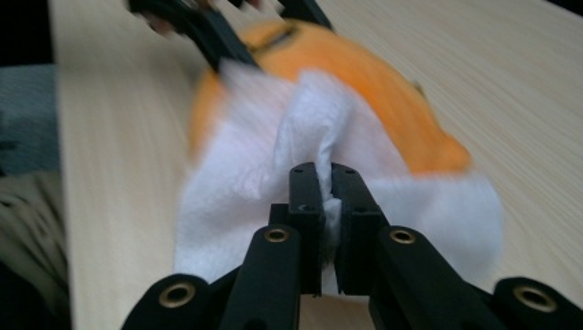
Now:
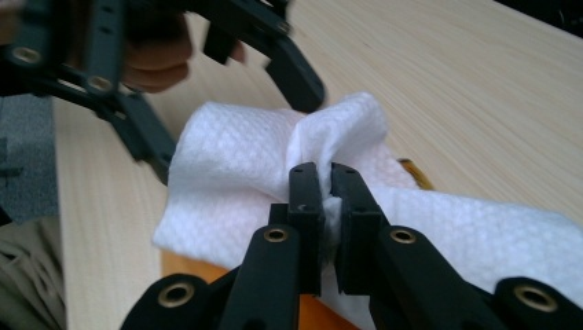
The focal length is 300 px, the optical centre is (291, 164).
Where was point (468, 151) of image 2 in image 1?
[471, 116]
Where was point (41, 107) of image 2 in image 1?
[39, 82]
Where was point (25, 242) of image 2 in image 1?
[23, 192]
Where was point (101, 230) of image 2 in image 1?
[103, 169]
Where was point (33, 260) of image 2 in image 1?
[32, 209]
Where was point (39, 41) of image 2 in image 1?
moved
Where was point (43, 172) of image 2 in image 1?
[39, 146]
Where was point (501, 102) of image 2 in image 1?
[505, 73]
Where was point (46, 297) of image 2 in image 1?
[44, 244]
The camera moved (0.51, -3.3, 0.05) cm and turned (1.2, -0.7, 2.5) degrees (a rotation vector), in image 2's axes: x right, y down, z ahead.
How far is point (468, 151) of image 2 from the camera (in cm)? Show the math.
Same point in image 1: (471, 116)
Lens distortion: small
With the camera's turn undone = (471, 116) rotated by (-1.2, 0.7, -2.5) degrees = (473, 114)
Disparity in y = 114 - 151 = -37 px
Pixels from centre = 114 - 164 = -50 px
Depth = (focal length × move down - pixels from centre × move ahead) / disparity = (300 × (-3.3) - (-50) × 0.05) / (-37) = (-990 - (-2.5)) / (-37) = -987.5 / (-37) = 26.7 cm
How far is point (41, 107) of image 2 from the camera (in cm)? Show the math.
Same point in image 1: (39, 82)
Lens distortion: small
With the camera's turn undone = (39, 82) rotated by (-1.2, 0.7, -2.5) degrees = (43, 100)
Disparity in y = 100 - 107 = -7 px, too small to triangulate
Estimated depth ≈ 130.4 cm
